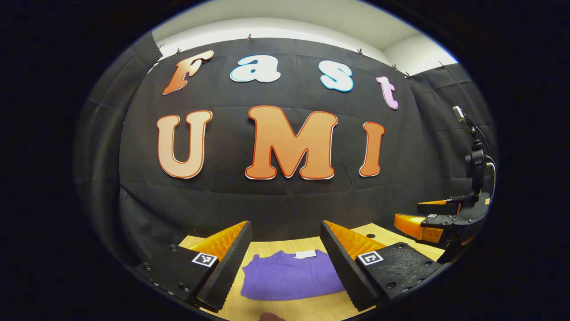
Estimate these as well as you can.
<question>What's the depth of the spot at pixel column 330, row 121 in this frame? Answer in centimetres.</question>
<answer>approx. 58.0 cm</answer>
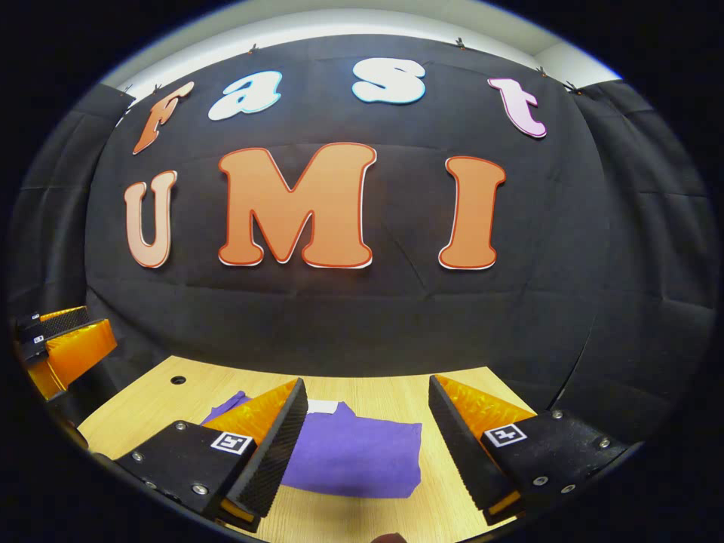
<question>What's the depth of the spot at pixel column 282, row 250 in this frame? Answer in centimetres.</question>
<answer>approx. 49.7 cm</answer>
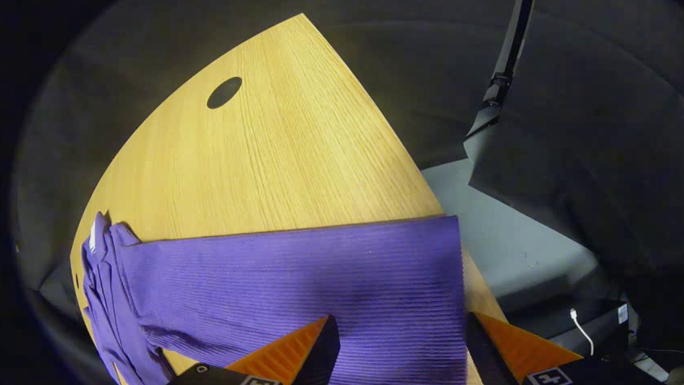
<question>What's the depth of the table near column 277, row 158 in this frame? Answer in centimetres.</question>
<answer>approx. 20.3 cm</answer>
